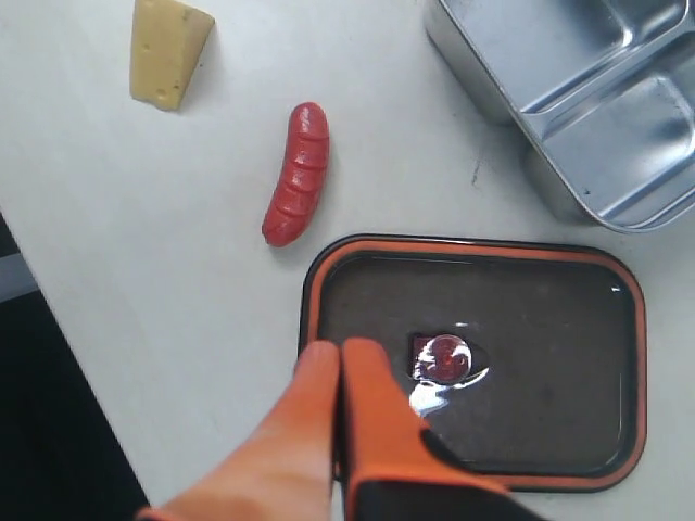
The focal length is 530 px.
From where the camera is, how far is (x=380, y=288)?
0.351 meters

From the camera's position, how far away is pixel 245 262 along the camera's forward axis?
1.144ft

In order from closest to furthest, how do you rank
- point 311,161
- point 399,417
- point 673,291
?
point 399,417 → point 311,161 → point 673,291

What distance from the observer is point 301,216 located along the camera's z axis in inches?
13.11

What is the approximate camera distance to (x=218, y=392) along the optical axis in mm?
339

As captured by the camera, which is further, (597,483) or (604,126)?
(604,126)

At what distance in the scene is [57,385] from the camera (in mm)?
496

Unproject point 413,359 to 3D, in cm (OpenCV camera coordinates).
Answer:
(4.3, 7.8, 34.4)

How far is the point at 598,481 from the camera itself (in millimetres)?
337

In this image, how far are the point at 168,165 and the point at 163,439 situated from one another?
17.4 centimetres

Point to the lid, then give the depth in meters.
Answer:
[544,316], 0.356 meters

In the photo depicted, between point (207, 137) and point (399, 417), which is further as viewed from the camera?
point (207, 137)

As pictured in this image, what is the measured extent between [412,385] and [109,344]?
0.194 m

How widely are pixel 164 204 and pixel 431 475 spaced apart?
0.315 m

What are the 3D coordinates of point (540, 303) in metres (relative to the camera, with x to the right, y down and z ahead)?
(0.129, 0.043, 0.356)

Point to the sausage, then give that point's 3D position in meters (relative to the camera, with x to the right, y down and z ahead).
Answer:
[297,175], at (-0.030, -0.039, 0.331)

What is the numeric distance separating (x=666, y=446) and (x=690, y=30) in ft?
0.865

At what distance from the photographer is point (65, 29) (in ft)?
1.186

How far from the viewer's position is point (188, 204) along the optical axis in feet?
1.152
